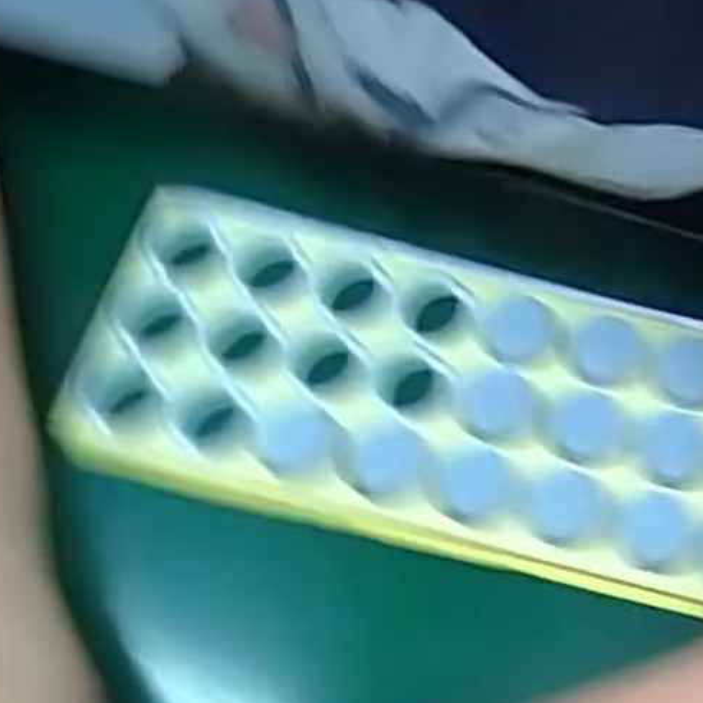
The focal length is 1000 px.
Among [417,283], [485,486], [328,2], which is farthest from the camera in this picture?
[417,283]

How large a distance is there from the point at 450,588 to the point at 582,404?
0.28 m

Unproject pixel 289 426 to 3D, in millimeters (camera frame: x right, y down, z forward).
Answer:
(-21, 26, 354)

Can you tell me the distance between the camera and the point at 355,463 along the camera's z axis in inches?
13.47

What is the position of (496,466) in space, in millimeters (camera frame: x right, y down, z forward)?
(49, 38, 335)

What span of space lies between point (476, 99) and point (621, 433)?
11.9 cm

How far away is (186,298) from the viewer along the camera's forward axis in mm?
384

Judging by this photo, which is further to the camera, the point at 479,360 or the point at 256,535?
the point at 256,535

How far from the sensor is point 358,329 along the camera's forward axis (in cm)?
37.1

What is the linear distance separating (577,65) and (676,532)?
14.9cm

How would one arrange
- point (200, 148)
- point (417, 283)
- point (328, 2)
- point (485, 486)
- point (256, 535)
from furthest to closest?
1. point (256, 535)
2. point (200, 148)
3. point (417, 283)
4. point (485, 486)
5. point (328, 2)

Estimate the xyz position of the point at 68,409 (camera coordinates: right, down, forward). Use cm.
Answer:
(-9.5, 2.1, 36.3)

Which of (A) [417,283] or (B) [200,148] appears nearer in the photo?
(A) [417,283]

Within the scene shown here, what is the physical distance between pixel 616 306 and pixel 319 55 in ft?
0.43

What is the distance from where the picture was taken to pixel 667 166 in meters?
0.33

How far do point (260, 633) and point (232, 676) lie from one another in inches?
1.18

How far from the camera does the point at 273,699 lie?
0.55 meters

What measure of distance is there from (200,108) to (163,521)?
22.8 cm

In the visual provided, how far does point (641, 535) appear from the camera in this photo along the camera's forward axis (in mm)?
317

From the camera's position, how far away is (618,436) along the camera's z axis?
0.34 meters

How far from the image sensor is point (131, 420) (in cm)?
36.3

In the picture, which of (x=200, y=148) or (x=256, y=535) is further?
(x=256, y=535)

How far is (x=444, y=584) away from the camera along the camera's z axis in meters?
0.59
